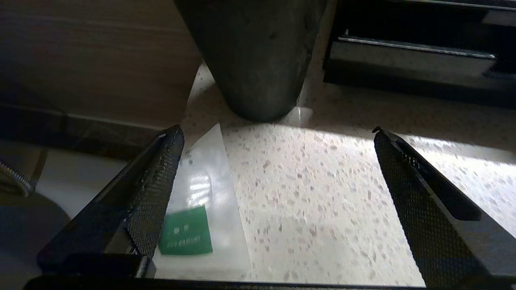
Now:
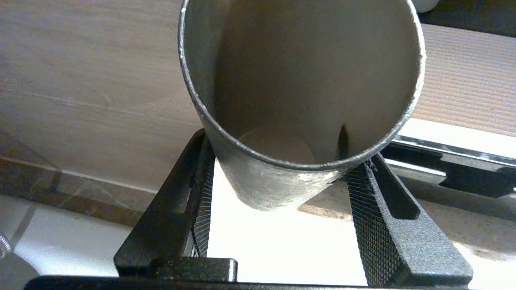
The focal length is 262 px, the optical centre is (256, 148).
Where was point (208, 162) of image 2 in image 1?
on the gripper
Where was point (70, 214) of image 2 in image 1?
[82, 155]
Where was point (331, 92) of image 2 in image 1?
out of view
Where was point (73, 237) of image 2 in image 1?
[88, 176]
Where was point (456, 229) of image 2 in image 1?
[493, 124]
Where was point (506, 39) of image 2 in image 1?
out of view
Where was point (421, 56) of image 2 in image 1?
out of view
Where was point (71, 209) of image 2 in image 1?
[82, 150]
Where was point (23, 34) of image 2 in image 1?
out of view
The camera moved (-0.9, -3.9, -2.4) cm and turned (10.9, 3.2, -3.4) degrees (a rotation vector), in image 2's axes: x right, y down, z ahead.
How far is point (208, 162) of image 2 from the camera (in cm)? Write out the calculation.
In image 1: it moves with the camera, so can't triangulate
Depth ≈ 10.1 cm
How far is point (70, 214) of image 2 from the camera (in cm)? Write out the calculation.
In image 1: (82, 155)
Lens distortion: small
Without the rotation = (82, 155) rotated by (-10.9, -3.2, 3.4) degrees = (55, 195)
Shift in y = 195 - 214 = -19 px
Pixels from centre = 195 - 148 = 47 px
Depth = (focal length · move down - pixels from centre · move ahead) / shift = (262 · (-3.9) - 47 · (-2.4)) / (-19) = (-1021.8 - (-112.8)) / (-19) = -909 / (-19) = 47.8 cm
